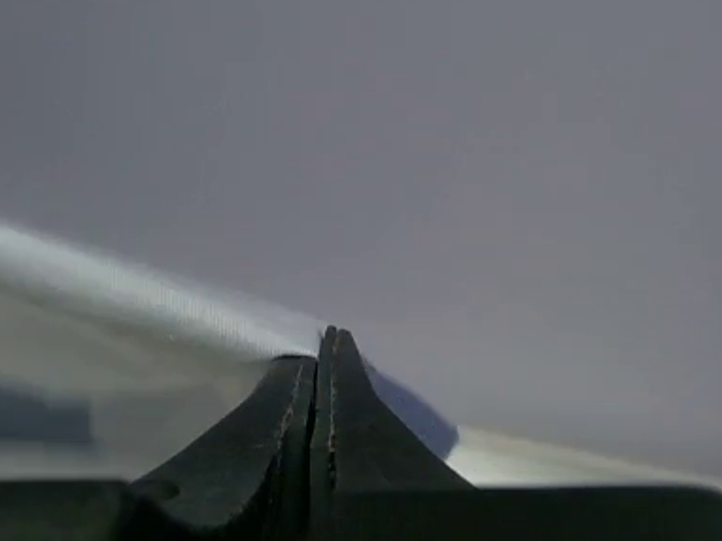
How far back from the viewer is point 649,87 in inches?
14.30

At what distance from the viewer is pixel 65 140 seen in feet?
1.43

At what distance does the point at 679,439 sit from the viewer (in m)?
0.61

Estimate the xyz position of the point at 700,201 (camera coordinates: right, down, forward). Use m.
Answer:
(0.188, -0.038, 0.415)

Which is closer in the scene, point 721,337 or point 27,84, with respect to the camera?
point 27,84

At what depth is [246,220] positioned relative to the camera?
469 mm

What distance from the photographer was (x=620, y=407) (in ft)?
1.92

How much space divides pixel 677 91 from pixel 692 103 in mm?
11

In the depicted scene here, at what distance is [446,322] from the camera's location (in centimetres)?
52.6

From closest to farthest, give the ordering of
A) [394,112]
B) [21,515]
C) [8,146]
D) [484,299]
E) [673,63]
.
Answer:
1. [21,515]
2. [673,63]
3. [394,112]
4. [8,146]
5. [484,299]

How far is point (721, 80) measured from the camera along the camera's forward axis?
356 mm

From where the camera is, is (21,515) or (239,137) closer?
(21,515)

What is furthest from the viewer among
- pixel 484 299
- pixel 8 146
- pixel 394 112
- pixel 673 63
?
pixel 484 299

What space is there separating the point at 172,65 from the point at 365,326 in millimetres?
237

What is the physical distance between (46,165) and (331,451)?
0.42m

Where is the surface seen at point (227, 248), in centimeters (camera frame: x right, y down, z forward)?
(-8.8, -1.4, 49.3)

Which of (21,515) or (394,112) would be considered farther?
(394,112)

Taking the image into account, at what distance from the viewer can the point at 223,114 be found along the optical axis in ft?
1.33

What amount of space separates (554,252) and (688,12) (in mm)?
169

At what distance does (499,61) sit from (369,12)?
0.07 metres

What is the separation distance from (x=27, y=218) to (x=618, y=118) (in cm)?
37.4

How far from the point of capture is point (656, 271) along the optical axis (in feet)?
1.52

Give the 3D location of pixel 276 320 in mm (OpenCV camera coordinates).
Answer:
(-62, 36, 547)
